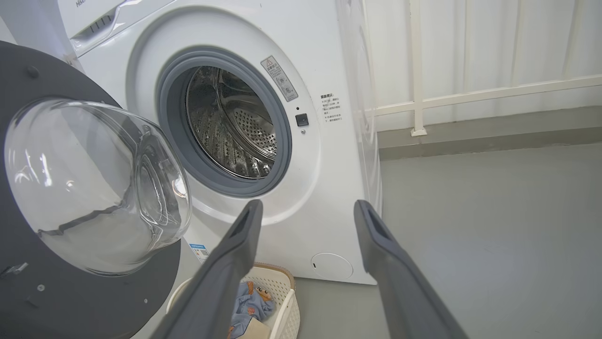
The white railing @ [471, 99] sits 1029 mm from the camera.
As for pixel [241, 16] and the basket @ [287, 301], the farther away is the basket @ [287, 301].
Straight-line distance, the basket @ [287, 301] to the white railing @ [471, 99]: 1145 mm.
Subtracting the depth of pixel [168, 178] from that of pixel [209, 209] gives 203 mm.
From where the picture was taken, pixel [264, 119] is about 778 mm away.
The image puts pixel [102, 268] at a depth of 307 mm.
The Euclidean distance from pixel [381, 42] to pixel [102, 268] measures 1216 mm.
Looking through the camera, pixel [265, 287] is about 586 mm away.
